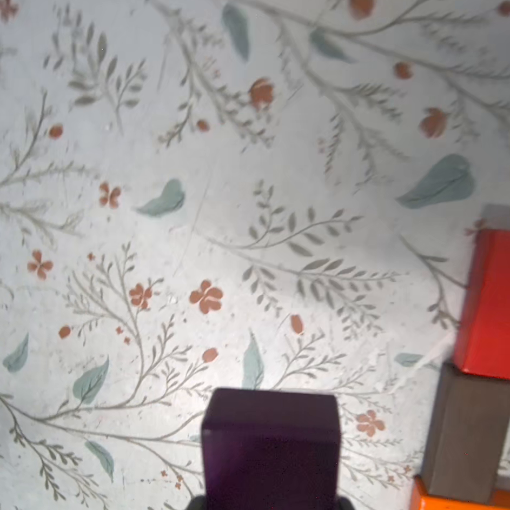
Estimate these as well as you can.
- What is the distance between the purple block located at column 270, row 434 and the dark brown block located at column 472, row 401, measured point to point?
(A) 13.4 cm (B) 6.4 cm
- A
- From the image, estimate how long the dark brown block located at column 472, row 401 really is.
(A) 3.9 cm (B) 6.0 cm (C) 2.5 cm (D) 9.3 cm
- B
- What distance separates the dark brown block located at column 472, row 401 from the camera?
(A) 8.7 cm (B) 4.5 cm (C) 16.8 cm (D) 2.3 cm
- C
